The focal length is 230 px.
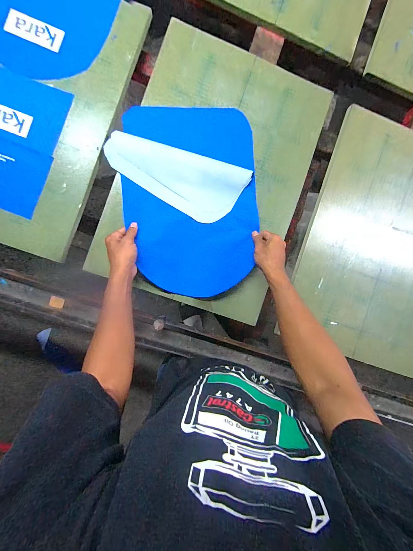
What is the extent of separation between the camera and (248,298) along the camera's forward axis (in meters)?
0.589

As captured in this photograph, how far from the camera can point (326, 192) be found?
1.988 ft

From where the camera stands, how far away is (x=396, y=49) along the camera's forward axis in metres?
0.604

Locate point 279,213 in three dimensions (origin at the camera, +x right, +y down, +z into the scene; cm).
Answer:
(18.7, -16.1, 58.2)

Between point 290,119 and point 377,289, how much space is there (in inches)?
20.11

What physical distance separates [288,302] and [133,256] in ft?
1.077

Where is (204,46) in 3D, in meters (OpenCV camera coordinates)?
(-0.005, -0.556, 0.541)

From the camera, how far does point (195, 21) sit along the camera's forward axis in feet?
1.898

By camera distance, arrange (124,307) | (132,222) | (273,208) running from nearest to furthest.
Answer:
(124,307) → (132,222) → (273,208)

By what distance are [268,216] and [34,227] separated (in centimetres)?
56.4

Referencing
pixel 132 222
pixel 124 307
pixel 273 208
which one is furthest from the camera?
pixel 273 208

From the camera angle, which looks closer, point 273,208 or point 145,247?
point 145,247

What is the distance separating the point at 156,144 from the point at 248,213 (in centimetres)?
27.6

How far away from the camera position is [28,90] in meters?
0.527

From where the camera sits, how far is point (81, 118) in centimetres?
52.5

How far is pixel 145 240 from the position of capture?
53.1 cm

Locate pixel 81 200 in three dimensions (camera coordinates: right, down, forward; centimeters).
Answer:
(-29.9, -18.1, 54.3)

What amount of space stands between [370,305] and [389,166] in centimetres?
37.8

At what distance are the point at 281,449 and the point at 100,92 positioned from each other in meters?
0.755

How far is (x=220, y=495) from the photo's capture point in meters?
0.199

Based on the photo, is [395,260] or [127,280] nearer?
[127,280]

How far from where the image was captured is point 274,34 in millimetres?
591

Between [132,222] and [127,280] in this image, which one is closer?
[127,280]
